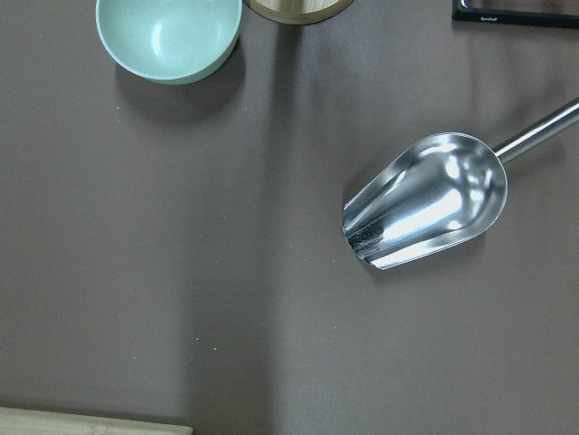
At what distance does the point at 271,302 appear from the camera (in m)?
0.404

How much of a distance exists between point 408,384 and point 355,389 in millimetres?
49

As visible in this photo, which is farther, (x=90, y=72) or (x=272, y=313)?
(x=90, y=72)

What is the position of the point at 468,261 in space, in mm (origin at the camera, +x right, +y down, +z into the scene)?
(168, 43, 397)

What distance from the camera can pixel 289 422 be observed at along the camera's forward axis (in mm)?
394

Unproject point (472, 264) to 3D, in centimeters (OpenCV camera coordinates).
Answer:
(17.3, 4.5, 39.7)

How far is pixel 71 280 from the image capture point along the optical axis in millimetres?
416

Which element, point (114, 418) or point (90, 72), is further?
point (90, 72)

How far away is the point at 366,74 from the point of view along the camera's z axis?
0.419 meters

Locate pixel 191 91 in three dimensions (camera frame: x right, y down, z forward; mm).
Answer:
(-101, -127, 426)

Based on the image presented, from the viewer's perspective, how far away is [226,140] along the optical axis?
1.378 ft

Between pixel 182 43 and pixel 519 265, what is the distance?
0.394 meters

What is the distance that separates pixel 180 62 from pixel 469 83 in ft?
0.944

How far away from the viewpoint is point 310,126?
417mm

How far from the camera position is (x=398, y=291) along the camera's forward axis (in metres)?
0.398

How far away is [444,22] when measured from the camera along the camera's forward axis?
420 mm

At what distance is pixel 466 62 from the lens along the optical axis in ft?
1.360

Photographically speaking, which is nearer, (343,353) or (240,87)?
(343,353)

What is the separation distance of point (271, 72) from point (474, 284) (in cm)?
28.6

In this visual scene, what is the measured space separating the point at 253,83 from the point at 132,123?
130mm

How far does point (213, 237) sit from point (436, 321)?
0.228 meters
